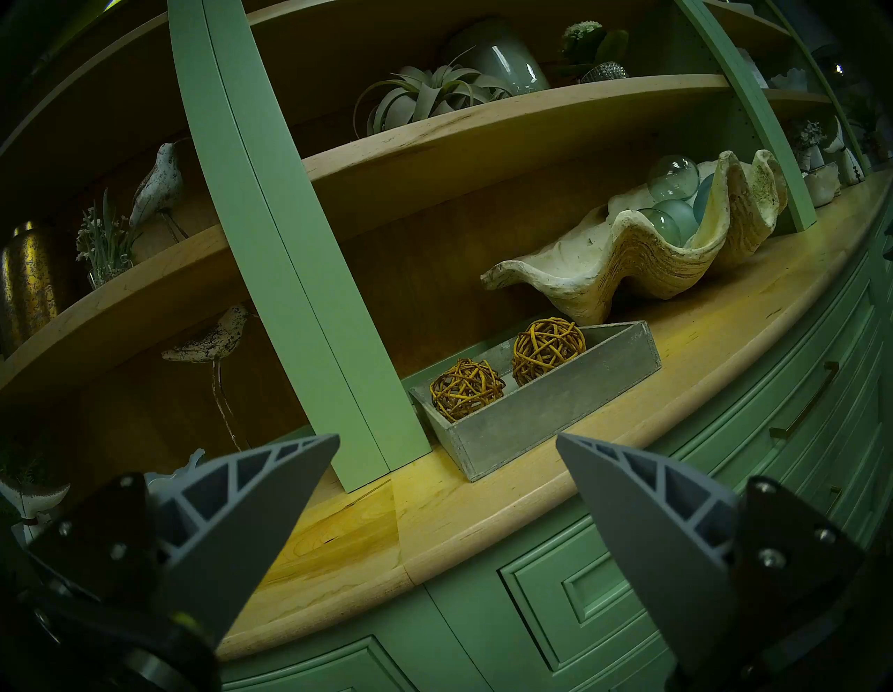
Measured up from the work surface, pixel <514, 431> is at 0.020 m.
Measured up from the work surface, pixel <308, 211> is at 0.284 m.
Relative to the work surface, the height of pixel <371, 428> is 0.052 m.
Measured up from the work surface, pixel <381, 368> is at 0.104 m.
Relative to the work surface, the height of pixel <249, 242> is 0.277 m.
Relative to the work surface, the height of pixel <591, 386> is 0.021 m.
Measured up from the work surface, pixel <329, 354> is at 0.140 m.
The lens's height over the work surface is 0.132 m.
